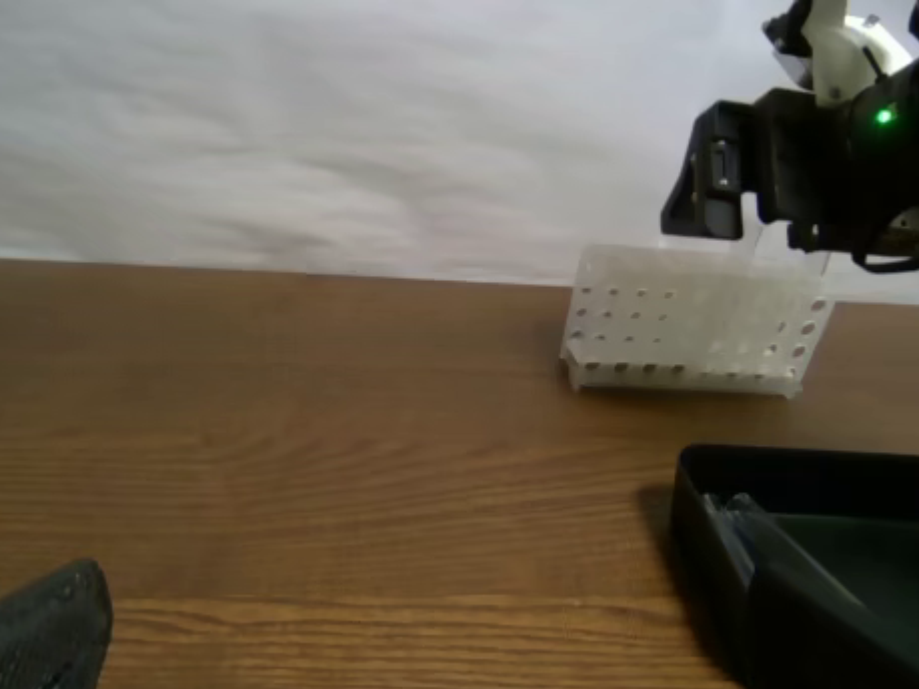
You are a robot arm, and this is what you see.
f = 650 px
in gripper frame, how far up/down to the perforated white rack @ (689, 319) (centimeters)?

Down 10.7 cm.

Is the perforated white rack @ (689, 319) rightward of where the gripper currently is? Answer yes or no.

Yes.

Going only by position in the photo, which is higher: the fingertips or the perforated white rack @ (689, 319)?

The perforated white rack @ (689, 319).

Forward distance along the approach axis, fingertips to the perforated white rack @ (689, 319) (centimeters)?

37.2 cm.

